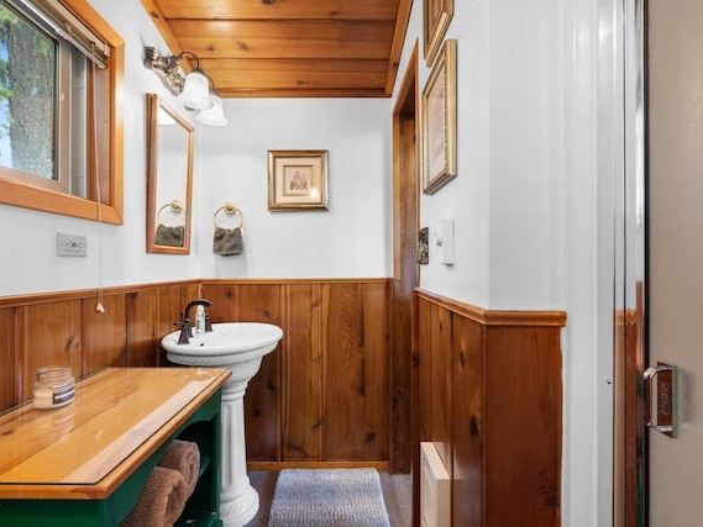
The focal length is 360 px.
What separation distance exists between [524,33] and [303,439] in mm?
2164

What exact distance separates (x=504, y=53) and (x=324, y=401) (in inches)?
76.1

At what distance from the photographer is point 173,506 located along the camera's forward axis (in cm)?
92

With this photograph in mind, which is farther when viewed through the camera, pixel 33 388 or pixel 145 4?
pixel 145 4

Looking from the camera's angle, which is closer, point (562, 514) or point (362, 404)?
point (562, 514)

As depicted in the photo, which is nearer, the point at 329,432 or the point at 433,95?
the point at 433,95

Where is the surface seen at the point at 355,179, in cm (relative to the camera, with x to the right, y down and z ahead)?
(2, -51, 221)

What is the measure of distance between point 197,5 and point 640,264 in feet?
6.18

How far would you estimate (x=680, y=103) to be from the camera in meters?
0.58

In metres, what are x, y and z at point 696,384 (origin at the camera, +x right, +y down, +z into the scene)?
(0.53, 0.19, 0.56)

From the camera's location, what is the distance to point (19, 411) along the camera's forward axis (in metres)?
0.92

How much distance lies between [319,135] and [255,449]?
1921 millimetres

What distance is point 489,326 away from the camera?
79 centimetres

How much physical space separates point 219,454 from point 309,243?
4.11 feet

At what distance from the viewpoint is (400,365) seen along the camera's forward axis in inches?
82.4

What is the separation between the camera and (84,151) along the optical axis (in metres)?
1.29

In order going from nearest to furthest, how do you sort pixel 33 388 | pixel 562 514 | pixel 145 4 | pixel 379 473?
pixel 562 514 → pixel 33 388 → pixel 145 4 → pixel 379 473

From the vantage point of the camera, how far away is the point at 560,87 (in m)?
0.80

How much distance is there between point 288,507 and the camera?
181 centimetres

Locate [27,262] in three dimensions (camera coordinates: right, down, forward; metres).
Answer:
(-0.88, 0.00, 0.99)

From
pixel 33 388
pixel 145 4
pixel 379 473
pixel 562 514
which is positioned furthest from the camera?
pixel 379 473

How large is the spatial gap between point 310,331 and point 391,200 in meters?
0.92

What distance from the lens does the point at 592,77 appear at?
736 millimetres
